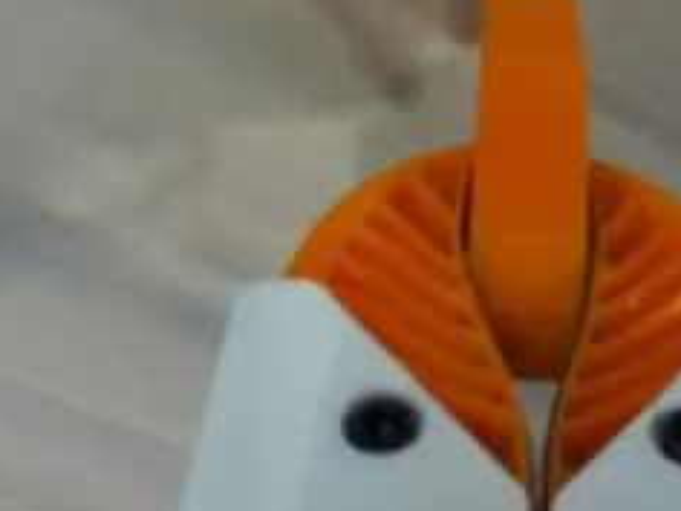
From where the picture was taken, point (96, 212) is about 0.30 metres away.
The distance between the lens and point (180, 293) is 0.31 metres.
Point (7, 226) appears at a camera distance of 0.31 metres.
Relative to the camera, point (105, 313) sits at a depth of 0.32 metres.
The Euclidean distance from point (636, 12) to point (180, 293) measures 0.15 metres.
